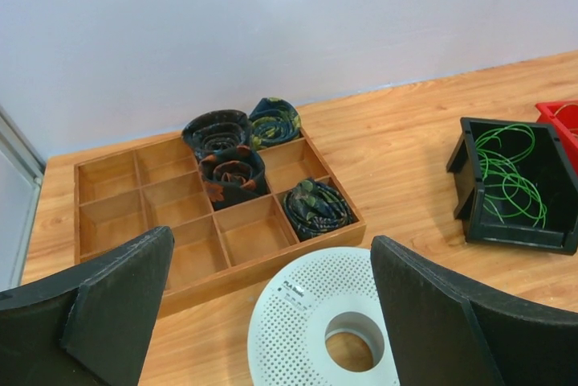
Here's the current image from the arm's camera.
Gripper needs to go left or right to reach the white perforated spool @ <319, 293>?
right
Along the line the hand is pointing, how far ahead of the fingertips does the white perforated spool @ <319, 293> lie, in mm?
69 mm
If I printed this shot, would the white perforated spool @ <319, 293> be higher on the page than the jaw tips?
no
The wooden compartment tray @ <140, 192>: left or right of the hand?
left
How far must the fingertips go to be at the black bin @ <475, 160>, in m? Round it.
0.39 m
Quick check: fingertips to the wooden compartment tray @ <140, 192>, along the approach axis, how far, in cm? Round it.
22 cm
